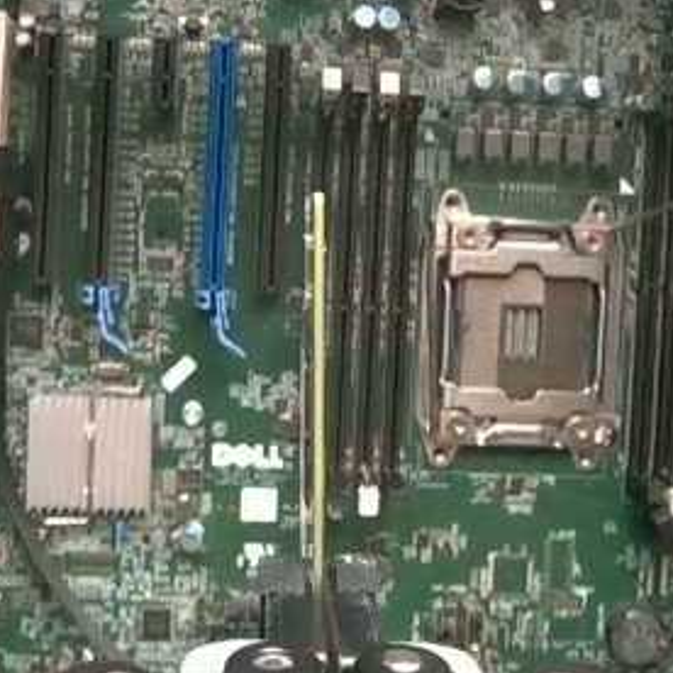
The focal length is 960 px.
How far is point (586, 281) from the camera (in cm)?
35.9
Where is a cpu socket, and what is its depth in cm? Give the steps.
Pixel: (520, 298)
Opposite edges: (517, 446), (521, 217)
Size in pixels = sqrt((521 - 517)^2 + (446 - 217)^2) = 229 px
True size: about 8.5 cm
Depth = focal length * true size / size in pixels = 960 * 8.5 / 229 = 35.6 cm
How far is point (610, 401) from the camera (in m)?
0.36
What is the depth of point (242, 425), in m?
0.36
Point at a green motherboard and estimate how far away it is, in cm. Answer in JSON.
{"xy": [510, 74], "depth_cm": 35.3}
